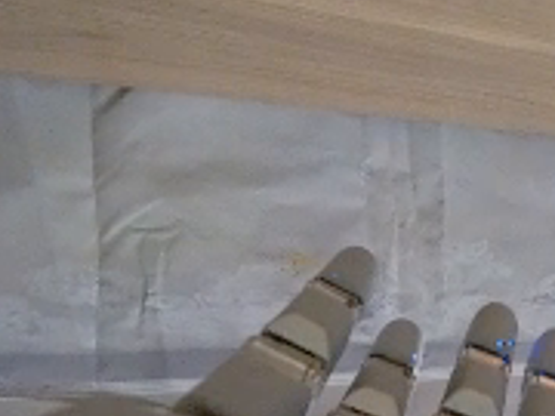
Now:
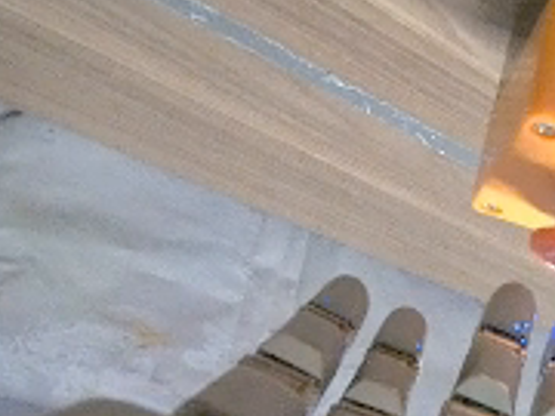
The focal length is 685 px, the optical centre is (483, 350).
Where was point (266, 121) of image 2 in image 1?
[366, 4]
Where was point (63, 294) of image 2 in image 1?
[218, 245]
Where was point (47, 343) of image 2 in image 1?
[220, 293]
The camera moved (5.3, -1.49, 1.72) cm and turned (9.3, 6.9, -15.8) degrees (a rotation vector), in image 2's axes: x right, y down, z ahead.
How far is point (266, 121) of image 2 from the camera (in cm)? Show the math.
Same point in image 1: (366, 4)
Lens distortion: small, but non-square pixels can throw off triangulation
Estimated depth ≈ 38.9 cm
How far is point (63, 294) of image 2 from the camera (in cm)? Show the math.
Same point in image 1: (218, 245)
Lens distortion: small, but non-square pixels can throw off triangulation
Estimated depth ≈ 48.9 cm
